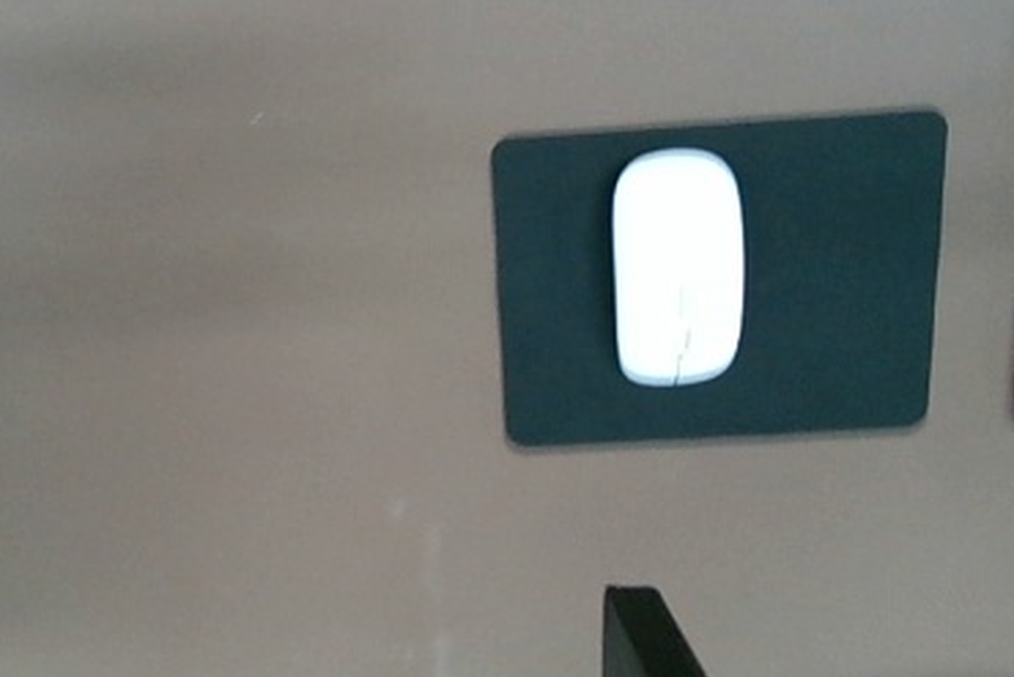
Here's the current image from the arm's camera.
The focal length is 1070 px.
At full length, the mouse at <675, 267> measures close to 11 cm.
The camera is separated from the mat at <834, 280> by 50 cm.
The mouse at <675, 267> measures 6 cm across.
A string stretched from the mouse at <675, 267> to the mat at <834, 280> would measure 8 cm.
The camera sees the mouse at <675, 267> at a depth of 48 cm.
